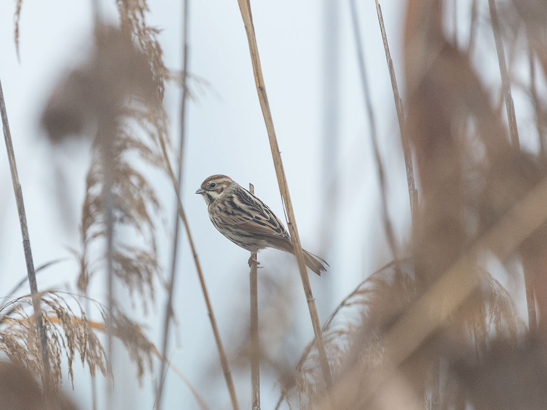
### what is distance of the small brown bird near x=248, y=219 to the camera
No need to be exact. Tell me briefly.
I'd say 0.72 metres.

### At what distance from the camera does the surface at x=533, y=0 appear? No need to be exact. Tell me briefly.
Maybe 0.37 metres.

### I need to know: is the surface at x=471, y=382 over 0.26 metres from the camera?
Yep

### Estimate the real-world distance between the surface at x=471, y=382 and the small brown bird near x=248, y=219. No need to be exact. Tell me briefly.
approx 0.36 metres

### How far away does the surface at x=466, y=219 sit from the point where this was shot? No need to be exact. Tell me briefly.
About 0.36 metres.

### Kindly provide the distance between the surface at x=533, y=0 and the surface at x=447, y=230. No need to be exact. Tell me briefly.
About 0.12 metres, straight-line.

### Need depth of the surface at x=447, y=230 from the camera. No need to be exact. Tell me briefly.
I'd estimate 0.36 metres.

